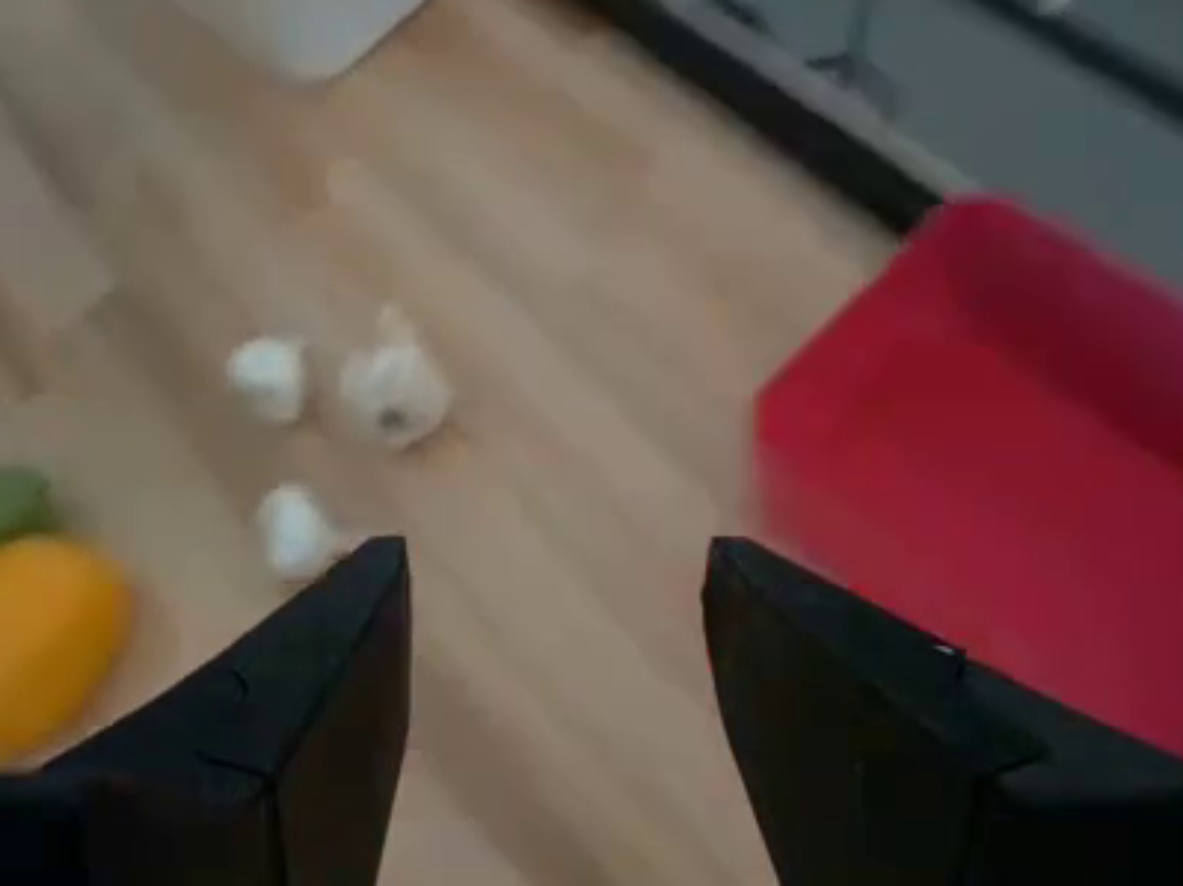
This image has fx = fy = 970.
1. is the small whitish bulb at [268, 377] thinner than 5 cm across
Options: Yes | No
Yes
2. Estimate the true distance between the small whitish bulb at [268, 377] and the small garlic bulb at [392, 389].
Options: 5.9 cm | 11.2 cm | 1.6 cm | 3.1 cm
5.9 cm
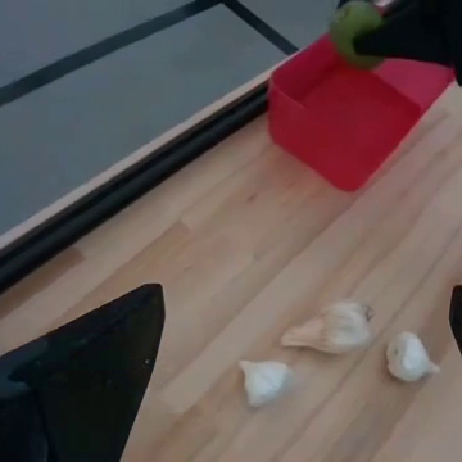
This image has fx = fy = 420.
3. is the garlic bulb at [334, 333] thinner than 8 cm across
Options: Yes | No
Yes
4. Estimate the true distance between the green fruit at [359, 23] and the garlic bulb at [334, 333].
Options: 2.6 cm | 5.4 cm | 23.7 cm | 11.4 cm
23.7 cm
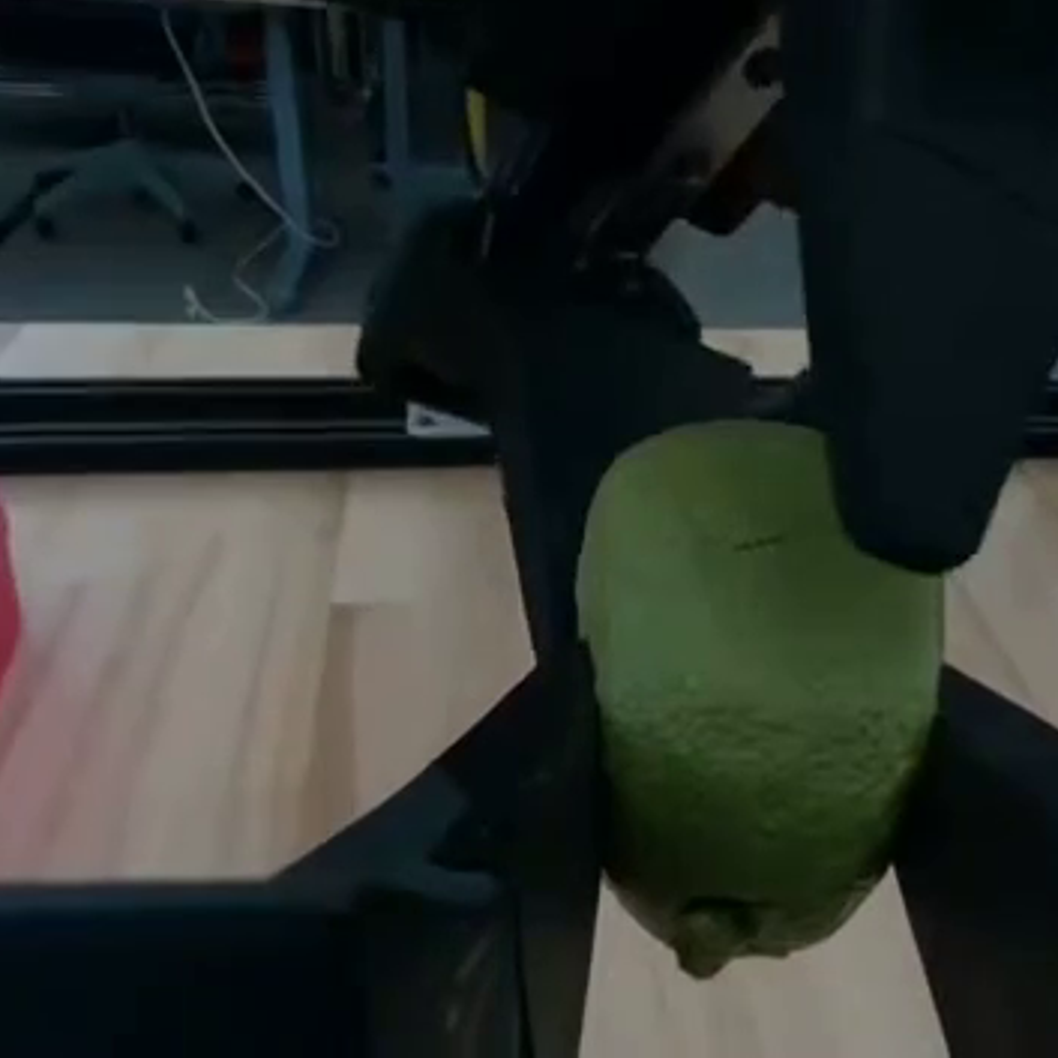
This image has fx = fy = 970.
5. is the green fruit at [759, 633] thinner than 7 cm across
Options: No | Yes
Yes
